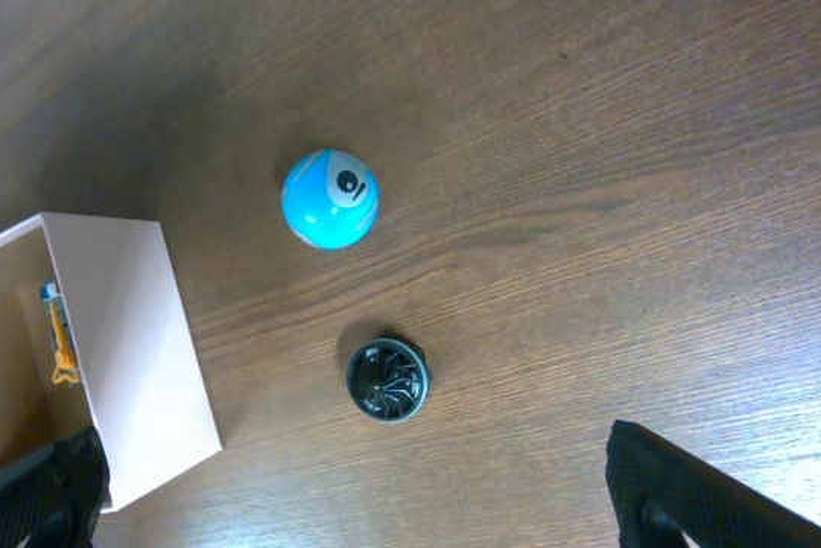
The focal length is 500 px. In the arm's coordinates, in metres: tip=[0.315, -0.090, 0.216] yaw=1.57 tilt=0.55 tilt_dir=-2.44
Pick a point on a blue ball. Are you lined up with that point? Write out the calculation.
Blue ball: at (329, 195)
Going straight down, the gripper lands at: (479, 324)
Gap right in the image ≈ -0.078 m
Gap up in the image ≈ 0.075 m
Image right, in the arm's axes = (cos(yaw), sin(yaw)) = (cos(1.57), sin(1.57)) = (0.001, 1.000)
Image up, in the arm's axes = (-sin(yaw), cos(yaw)) = (-1.000, 0.001)
Move = gap right × image right + gap up × image up = -0.078 × (0.001, 1.000) + 0.075 × (-1.000, 0.001) = (-0.075, -0.078) m
Target = tip + move = (0.315, -0.090) + (-0.075, -0.078) = (0.240, -0.168) m
Length of the move = √((-0.075)² + (-0.078)²) = 0.108 m
Lined up (within 0.02 m)? 0.108 ≥ 0.02, so no
